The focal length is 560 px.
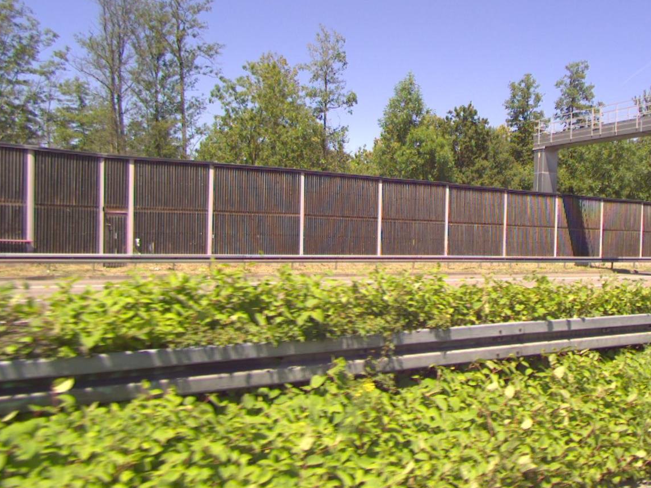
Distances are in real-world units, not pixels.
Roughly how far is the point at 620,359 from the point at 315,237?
2133 cm

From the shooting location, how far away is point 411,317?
14.2 feet

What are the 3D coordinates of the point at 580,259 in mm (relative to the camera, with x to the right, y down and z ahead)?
(15812, 943, 32996)

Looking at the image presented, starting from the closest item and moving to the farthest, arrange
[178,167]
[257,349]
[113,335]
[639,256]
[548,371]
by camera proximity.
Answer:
1. [113,335]
2. [257,349]
3. [548,371]
4. [178,167]
5. [639,256]

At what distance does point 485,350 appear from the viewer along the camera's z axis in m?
4.54

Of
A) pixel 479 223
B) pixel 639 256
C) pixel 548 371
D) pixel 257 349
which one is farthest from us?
pixel 639 256

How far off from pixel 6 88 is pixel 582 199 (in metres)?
30.4

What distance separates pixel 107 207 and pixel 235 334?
66.6ft

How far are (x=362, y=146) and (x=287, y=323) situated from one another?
7589cm

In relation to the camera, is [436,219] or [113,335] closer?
[113,335]

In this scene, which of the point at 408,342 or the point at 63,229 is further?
the point at 63,229

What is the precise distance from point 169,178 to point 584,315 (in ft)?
66.6

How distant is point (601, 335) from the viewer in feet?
16.7

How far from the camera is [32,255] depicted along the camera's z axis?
65.1ft

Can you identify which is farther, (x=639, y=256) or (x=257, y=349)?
(x=639, y=256)

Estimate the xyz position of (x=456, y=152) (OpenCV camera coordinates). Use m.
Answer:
(11.36, -7.55, 47.05)

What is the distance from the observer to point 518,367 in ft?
14.9

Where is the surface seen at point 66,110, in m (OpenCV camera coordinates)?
(-11.48, -5.77, 26.66)

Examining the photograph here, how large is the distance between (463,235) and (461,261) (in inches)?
53.6

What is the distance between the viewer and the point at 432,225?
1122 inches

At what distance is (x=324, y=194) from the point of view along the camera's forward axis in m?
26.0

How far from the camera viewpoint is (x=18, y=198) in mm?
20849

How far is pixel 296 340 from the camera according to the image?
12.6 ft
